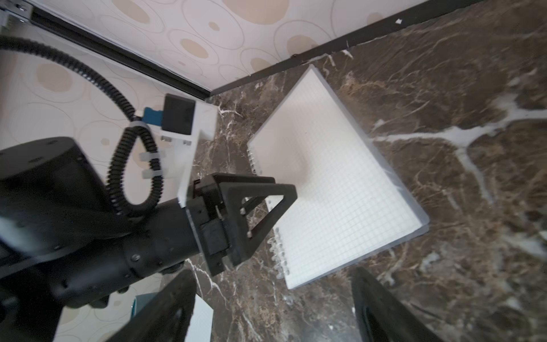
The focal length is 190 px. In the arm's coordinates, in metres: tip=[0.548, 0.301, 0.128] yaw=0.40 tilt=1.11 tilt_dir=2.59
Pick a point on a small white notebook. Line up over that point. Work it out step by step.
Small white notebook: at (356, 213)
Going straight down, the gripper lands at: (370, 265)
Offset right in the image ~ -0.005 m
Offset up in the image ~ 0.041 m
Image right, in the arm's axes = (cos(yaw), sin(yaw)) = (cos(0.40), sin(0.40)) = (0.921, 0.389)
Image up, in the arm's axes = (-sin(yaw), cos(yaw)) = (-0.389, 0.921)
Move = offset right * image right + offset up * image up = -0.005 * (0.921, 0.389) + 0.041 * (-0.389, 0.921) = (-0.021, 0.036) m
Target = tip + move = (0.548, 0.301) + (-0.021, 0.036) = (0.527, 0.337) m
Length of the move = sqrt((-0.021)**2 + 0.036**2) = 0.042 m
Lined up before the move (within 0.02 m)? 0.042 >= 0.02, so no
